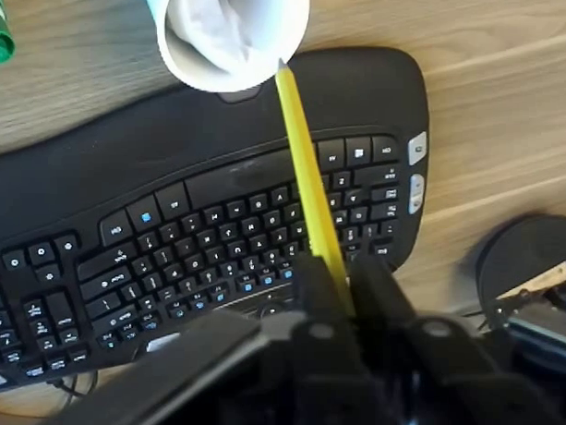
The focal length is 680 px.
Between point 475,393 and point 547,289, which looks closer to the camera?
point 475,393

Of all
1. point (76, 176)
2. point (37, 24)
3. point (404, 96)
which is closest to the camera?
point (37, 24)

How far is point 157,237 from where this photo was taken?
1.708 feet

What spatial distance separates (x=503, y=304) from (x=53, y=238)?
48.6cm

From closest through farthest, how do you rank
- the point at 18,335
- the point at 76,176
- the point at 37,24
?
the point at 37,24
the point at 76,176
the point at 18,335

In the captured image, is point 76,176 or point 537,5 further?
point 537,5

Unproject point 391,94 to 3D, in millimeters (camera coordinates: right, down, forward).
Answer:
(86, -94, 555)

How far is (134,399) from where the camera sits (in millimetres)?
104

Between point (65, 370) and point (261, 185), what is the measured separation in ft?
0.752

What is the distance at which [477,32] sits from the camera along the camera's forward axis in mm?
588

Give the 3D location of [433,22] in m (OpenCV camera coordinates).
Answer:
(0.120, -0.153, 0.564)

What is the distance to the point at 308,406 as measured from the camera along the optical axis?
0.324ft

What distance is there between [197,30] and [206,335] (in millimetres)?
281

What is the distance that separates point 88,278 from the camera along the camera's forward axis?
20.47 inches

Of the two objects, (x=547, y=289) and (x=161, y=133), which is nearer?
(x=161, y=133)

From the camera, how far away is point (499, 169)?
2.290 ft

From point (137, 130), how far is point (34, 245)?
0.115 m

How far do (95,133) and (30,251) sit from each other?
0.102m

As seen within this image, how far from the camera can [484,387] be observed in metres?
0.106

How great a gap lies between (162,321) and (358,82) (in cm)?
25.3

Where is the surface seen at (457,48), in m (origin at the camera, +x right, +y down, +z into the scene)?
(0.145, -0.137, 0.589)

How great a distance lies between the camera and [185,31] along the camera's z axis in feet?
1.219

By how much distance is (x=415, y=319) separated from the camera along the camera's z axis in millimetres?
137
